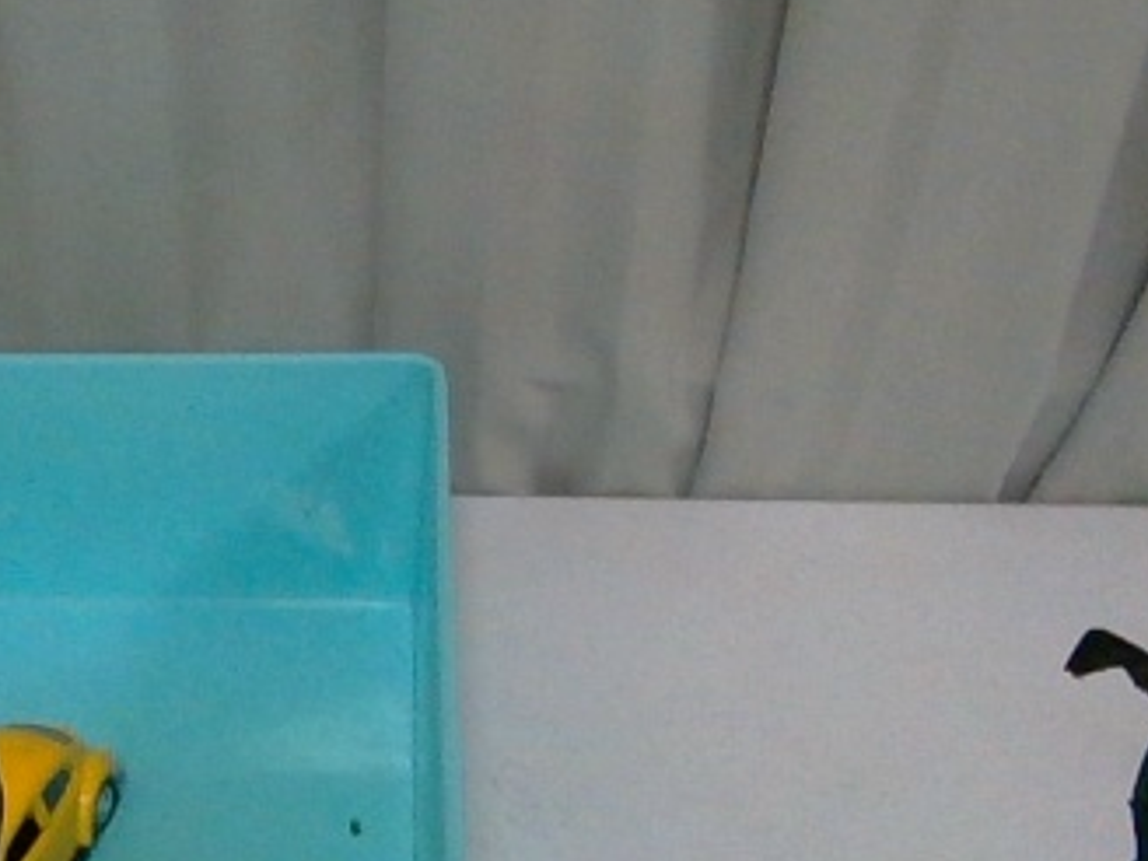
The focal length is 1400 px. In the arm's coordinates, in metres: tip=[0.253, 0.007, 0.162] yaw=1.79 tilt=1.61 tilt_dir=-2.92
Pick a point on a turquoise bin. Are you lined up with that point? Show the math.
Turquoise bin: pixel (348, 404)
Spot straight below the gripper: below the image
Offset right in the image ≈ -0.026 m
Offset up in the image ≈ 0.324 m
Image right, in the arm's axes = (cos(yaw), sin(yaw)) = (cos(1.79), sin(1.79)) = (-0.217, 0.976)
Image up, in the arm's axes = (-sin(yaw), cos(yaw)) = (-0.976, -0.217)
Move = offset right × image right + offset up × image up = -0.026 × (-0.217, 0.976) + 0.324 × (-0.976, -0.217) = (-0.311, -0.096) m
Target = tip + move = (0.253, 0.007) + (-0.311, -0.096) = (-0.058, -0.089) m
Length of the move = √((-0.311)² + (-0.096)²) = 0.325 m
Lined up (within 0.02 m)? 0.325 ≥ 0.02, so no
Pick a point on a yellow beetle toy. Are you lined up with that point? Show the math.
Yellow beetle toy: pixel (36, 845)
Spot straight below the gripper: below the image
Offset right in the image ≈ -0.102 m
Offset up in the image ≈ 0.192 m
Image right, in the arm's axes = (cos(yaw), sin(yaw)) = (cos(1.79), sin(1.79)) = (-0.217, 0.976)
Image up, in the arm's axes = (-sin(yaw), cos(yaw)) = (-0.976, -0.217)
Move = offset right × image right + offset up × image up = -0.102 × (-0.217, 0.976) + 0.192 × (-0.976, -0.217) = (-0.165, -0.141) m
Target = tip + move = (0.253, 0.007) + (-0.165, -0.141) = (0.088, -0.134) m
Length of the move = √((-0.165)² + (-0.141)²) = 0.217 m
Lined up (within 0.02 m)? 0.217 ≥ 0.02, so no
